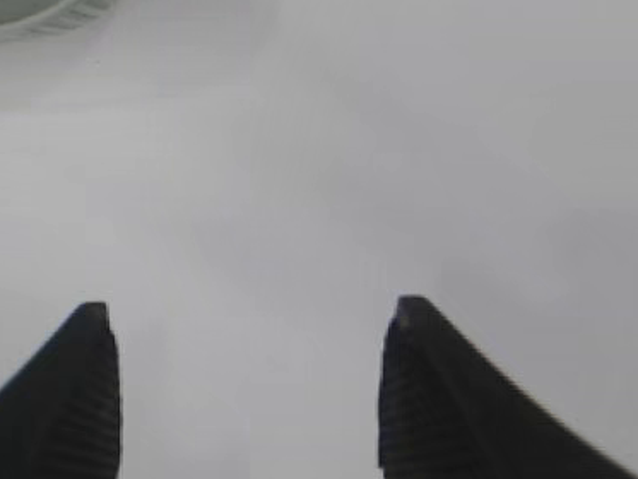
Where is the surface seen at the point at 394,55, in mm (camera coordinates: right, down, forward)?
(28, -67, 304)

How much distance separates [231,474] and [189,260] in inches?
3.16

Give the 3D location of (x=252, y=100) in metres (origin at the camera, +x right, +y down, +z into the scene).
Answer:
(-0.024, -0.051, 0.303)

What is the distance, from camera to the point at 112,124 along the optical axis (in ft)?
0.988

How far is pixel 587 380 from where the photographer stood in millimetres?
324

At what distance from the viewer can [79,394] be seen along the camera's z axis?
0.094 m

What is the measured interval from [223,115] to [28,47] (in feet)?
0.250

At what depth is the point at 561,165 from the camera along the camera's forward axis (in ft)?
1.028

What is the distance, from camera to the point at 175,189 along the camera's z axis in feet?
1.002

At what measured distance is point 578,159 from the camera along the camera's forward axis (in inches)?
12.34

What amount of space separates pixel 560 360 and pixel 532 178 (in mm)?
67

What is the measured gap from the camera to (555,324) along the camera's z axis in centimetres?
32.0

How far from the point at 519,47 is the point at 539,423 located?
0.789 feet

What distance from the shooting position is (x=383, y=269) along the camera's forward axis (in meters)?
0.314
